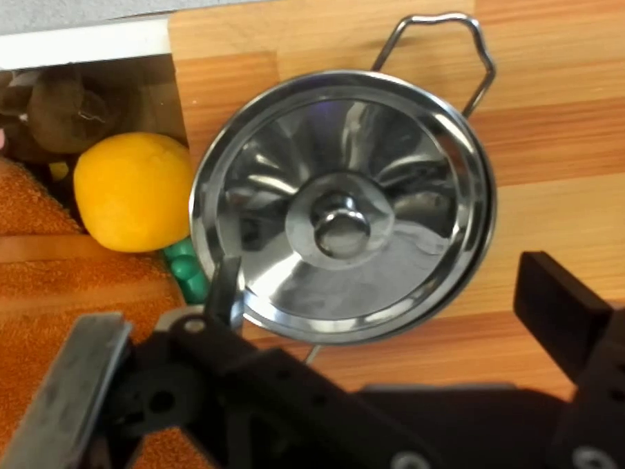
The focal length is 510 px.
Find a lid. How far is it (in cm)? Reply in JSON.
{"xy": [344, 191], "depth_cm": 16.4}
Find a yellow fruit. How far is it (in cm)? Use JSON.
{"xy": [135, 174], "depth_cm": 23.9}
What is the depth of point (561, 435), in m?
0.079
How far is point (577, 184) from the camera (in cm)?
20.8
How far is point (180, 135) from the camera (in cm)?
27.6
